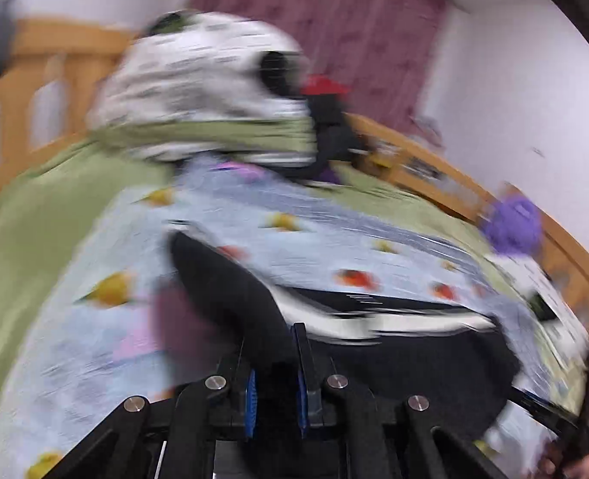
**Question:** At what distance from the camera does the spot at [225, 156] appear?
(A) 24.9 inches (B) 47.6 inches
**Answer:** (A) 24.9 inches

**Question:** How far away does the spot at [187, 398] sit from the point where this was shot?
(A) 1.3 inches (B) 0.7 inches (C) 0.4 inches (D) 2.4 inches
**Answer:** (D) 2.4 inches

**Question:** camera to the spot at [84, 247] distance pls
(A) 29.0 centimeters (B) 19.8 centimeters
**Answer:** (A) 29.0 centimeters

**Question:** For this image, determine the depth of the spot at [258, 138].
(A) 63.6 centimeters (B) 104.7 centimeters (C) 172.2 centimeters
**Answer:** (A) 63.6 centimeters

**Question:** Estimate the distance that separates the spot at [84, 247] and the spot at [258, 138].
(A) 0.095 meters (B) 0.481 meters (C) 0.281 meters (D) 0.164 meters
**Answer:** (B) 0.481 meters

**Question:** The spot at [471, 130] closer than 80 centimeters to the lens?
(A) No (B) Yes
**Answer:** (A) No

